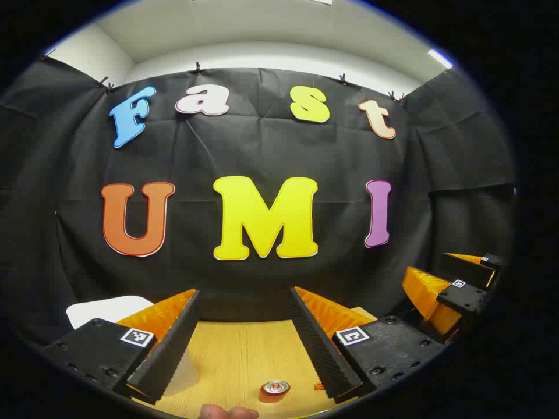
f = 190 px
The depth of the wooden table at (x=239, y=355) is 397mm.
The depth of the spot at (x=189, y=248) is 529mm.
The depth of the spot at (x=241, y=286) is 557mm.
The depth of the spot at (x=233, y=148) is 600mm.
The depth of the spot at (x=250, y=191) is 584mm.
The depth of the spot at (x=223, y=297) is 542mm.
